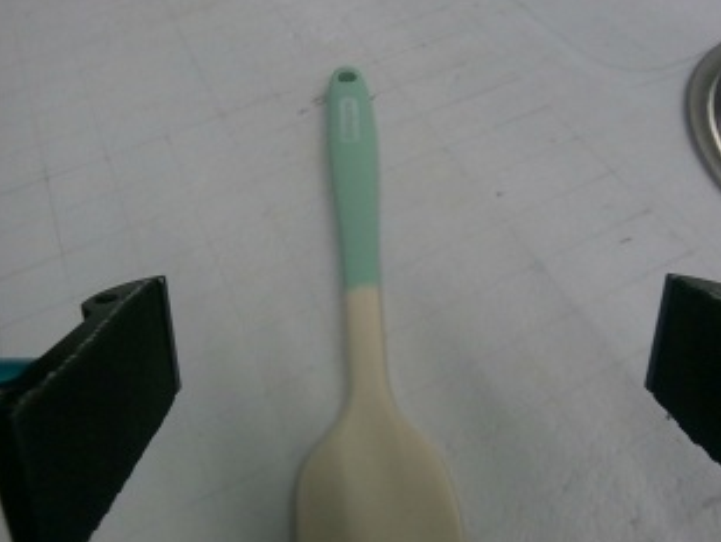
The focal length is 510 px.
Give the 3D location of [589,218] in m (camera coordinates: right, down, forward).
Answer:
(0.078, -0.018, 0.174)

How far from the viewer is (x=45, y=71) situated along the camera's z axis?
22.8 centimetres

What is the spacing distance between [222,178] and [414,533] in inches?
5.36

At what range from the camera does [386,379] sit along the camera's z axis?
14.6 cm

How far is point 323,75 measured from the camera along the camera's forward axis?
219mm

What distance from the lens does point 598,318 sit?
155mm

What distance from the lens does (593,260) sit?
0.543ft

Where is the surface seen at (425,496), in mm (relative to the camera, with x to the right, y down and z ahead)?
(17, 58, 129)

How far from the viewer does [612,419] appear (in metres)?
0.139

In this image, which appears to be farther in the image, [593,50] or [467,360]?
[593,50]

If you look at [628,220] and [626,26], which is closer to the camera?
[628,220]

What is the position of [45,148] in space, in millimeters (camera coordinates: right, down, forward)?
(-127, -49, 203)

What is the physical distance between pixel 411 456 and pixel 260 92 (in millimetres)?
158

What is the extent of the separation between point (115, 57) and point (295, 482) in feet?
0.673

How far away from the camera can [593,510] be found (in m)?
0.127

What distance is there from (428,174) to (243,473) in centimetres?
11.8

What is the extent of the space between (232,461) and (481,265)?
0.096 m

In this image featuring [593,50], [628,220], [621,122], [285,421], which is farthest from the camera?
[593,50]

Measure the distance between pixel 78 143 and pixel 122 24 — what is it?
0.258 ft

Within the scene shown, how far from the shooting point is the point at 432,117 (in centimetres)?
20.2

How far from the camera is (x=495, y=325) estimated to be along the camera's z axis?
155 mm

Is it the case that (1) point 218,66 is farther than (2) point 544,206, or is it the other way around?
(1) point 218,66

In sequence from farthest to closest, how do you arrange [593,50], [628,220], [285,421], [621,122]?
[593,50], [621,122], [628,220], [285,421]
